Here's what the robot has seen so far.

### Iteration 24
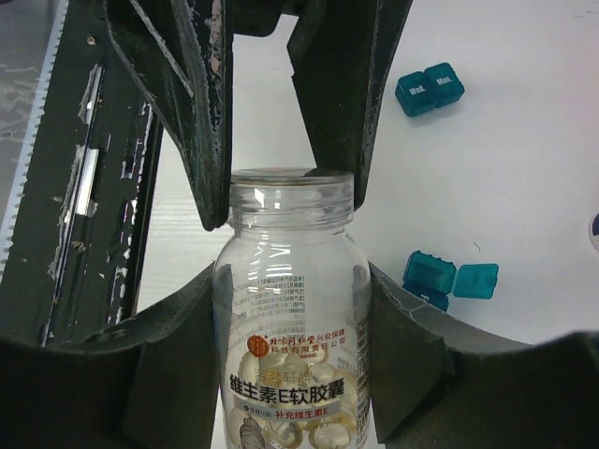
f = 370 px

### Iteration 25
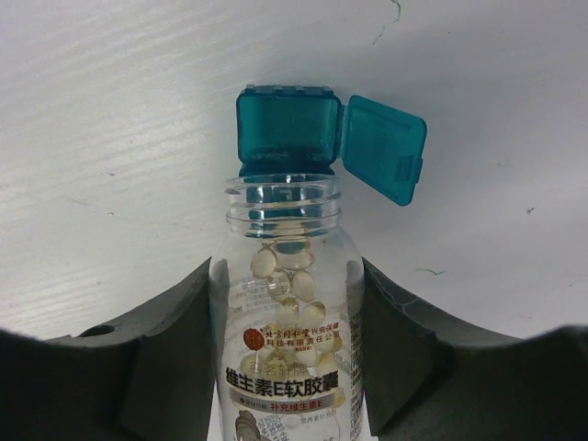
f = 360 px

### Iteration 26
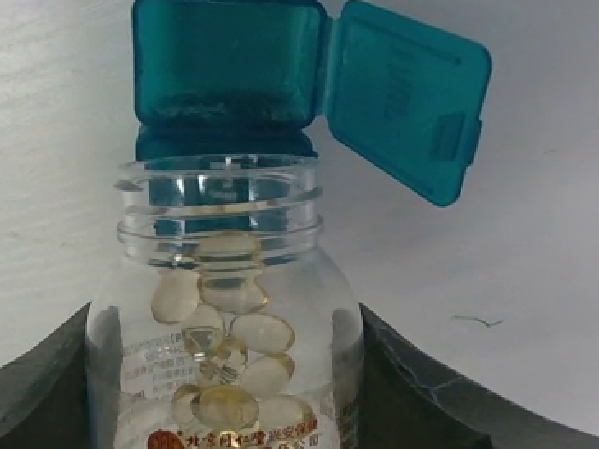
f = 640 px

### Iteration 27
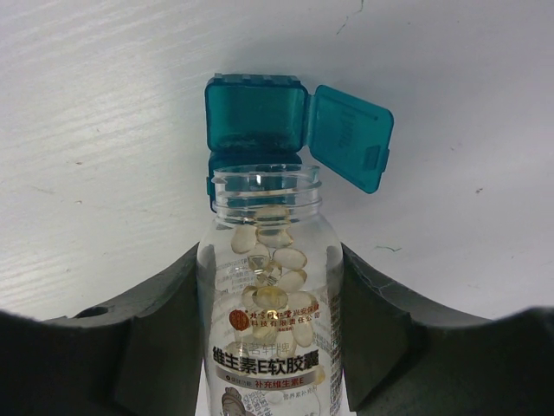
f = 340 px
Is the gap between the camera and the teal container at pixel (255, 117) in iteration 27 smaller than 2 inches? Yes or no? no
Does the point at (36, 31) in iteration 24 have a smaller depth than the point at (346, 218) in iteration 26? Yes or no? no
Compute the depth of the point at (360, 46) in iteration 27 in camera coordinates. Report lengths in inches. 5.5 inches
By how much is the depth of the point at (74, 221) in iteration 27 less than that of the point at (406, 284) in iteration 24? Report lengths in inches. 5.6 inches
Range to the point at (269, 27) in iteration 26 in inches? 5.0 inches
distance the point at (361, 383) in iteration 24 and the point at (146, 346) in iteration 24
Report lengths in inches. 2.7 inches
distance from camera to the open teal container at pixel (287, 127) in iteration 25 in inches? 5.3 inches
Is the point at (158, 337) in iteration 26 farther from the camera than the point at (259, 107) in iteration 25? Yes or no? no
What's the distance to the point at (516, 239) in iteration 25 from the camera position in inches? 7.6 inches
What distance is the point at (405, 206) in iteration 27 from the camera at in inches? 7.4 inches
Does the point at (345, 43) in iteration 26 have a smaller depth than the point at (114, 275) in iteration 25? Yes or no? yes
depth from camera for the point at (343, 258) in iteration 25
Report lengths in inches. 4.2 inches
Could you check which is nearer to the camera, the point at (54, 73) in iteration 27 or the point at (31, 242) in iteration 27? the point at (54, 73) in iteration 27
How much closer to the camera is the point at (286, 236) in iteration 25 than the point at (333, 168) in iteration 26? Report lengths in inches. 2.6 inches
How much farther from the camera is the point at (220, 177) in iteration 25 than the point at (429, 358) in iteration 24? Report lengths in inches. 3.8 inches
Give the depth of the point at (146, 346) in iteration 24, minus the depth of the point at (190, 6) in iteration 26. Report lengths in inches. -2.3 inches
